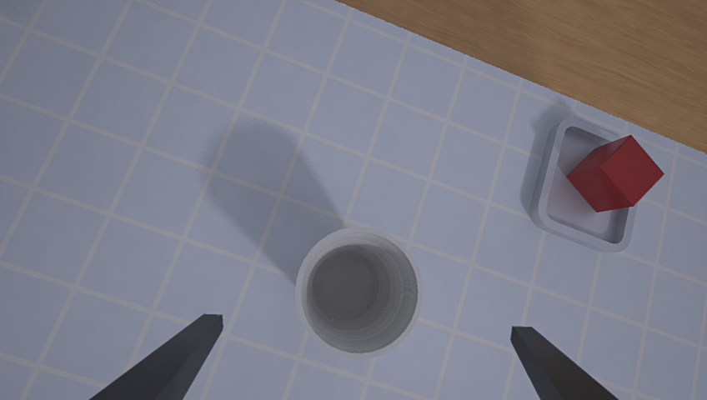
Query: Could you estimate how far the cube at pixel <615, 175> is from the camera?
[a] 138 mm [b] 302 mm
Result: b
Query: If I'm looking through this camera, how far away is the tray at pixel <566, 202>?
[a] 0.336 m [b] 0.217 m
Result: a
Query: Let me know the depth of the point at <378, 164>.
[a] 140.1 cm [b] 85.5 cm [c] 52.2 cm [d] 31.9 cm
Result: d
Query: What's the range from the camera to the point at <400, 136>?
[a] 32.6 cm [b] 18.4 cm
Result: a
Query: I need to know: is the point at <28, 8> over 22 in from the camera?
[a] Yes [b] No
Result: b
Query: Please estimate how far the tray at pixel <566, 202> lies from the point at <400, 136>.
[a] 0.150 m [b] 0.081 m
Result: a
